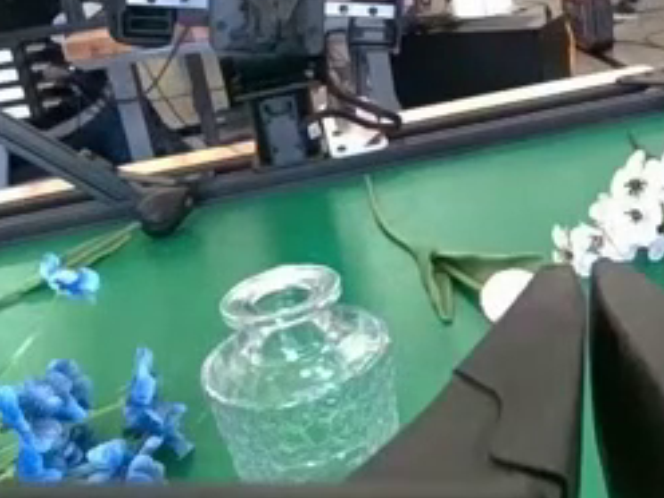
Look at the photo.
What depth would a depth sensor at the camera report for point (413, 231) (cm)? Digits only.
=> 61.6
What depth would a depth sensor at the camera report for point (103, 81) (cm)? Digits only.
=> 217.4
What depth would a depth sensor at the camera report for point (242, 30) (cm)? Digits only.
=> 56.5
